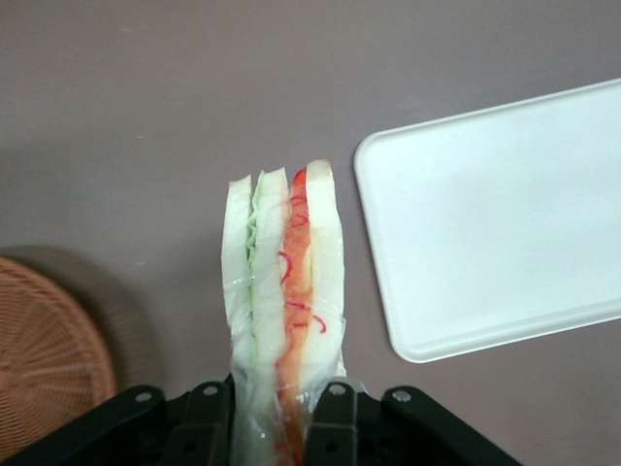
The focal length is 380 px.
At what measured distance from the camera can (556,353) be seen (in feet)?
1.461

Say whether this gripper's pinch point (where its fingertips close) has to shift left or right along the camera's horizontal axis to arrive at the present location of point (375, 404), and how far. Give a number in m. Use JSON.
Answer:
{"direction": "right", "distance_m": 0.031}

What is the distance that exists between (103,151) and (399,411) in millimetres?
427

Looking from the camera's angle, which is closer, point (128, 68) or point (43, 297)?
point (43, 297)

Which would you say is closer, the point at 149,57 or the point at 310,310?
the point at 310,310

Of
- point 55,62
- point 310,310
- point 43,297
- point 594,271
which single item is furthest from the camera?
point 594,271

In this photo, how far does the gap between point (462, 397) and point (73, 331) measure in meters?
0.436

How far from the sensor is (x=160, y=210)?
1.383 ft

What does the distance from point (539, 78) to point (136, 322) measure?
53.1cm

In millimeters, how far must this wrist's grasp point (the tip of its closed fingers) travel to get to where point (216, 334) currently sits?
297

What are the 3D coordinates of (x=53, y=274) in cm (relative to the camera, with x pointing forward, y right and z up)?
(42.5, -29.5, -4.1)

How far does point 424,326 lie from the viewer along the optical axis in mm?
436

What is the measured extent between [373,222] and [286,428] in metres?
0.323

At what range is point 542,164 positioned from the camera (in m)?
0.422

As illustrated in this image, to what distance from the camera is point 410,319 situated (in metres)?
0.435

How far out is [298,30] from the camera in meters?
0.405

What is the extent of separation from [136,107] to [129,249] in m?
0.158

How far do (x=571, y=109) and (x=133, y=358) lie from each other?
573 mm

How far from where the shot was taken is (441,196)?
1.387 ft

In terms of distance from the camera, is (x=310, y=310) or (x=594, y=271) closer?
(x=310, y=310)

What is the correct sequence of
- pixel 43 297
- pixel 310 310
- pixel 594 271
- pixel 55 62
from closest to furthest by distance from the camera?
pixel 310 310 → pixel 43 297 → pixel 55 62 → pixel 594 271

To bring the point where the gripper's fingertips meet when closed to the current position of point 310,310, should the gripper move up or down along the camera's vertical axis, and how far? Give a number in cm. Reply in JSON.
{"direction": "up", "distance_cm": 2.5}

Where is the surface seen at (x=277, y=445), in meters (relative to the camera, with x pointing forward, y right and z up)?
(0.117, -0.011, -0.064)

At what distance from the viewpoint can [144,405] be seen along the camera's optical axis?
108mm

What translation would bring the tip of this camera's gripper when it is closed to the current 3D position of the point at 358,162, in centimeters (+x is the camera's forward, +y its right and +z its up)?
(24.9, 6.2, 13.5)

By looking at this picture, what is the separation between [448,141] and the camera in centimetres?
41.7

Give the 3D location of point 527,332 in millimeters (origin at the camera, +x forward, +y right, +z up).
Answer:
(441, 253, -111)
